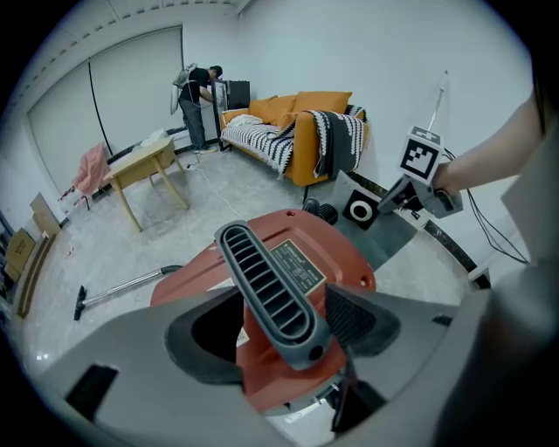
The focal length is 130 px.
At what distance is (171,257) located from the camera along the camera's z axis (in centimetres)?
58.3

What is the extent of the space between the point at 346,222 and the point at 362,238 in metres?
0.068

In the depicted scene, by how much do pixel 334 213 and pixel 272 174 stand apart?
1060 millimetres

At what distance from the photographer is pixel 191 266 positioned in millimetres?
129

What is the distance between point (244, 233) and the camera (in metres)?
0.110

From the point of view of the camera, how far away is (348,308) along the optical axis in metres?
0.062

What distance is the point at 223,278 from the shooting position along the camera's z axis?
118 mm

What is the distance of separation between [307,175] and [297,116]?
1.038ft

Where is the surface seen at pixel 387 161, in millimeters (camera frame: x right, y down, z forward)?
(825, -478, 813)

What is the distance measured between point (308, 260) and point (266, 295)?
66 millimetres

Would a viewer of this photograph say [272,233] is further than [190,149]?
No

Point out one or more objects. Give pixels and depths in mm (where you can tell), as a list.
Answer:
- orange sofa (297, 131): 559 mm
- person (196, 96)
- bag (385, 240): 299 mm
- red lid (346, 262): 127 mm
- wooden table (149, 170)

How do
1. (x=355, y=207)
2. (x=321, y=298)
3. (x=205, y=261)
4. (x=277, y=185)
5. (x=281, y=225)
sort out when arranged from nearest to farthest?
1. (x=321, y=298)
2. (x=205, y=261)
3. (x=281, y=225)
4. (x=355, y=207)
5. (x=277, y=185)

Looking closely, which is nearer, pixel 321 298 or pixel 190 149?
pixel 321 298

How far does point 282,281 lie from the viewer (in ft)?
0.270

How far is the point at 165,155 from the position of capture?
2.059 ft

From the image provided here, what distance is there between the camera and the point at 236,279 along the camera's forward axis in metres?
0.083

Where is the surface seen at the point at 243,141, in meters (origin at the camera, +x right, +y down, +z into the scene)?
(-0.353, -0.751, 1.082)
